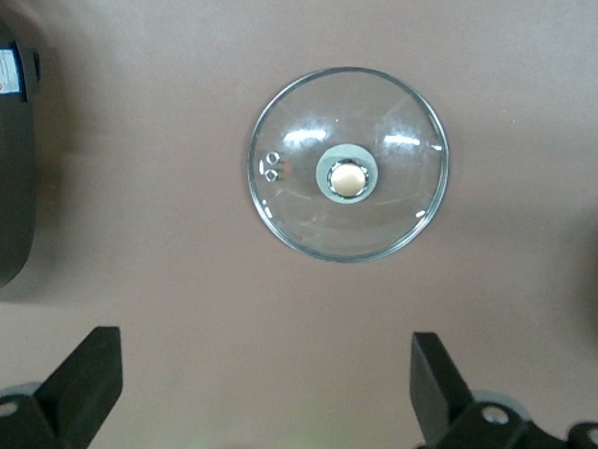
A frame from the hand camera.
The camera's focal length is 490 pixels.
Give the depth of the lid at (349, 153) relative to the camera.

That's 55.4 centimeters.

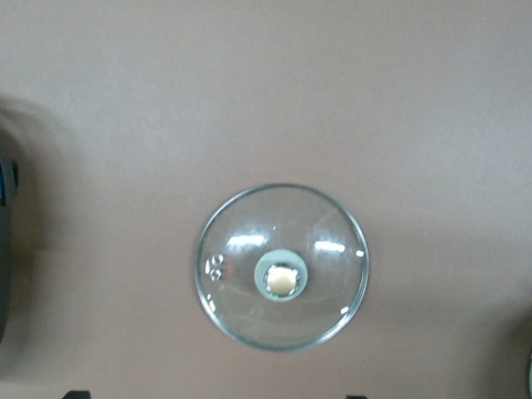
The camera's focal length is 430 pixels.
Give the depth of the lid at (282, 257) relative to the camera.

That's 56.3 centimeters.

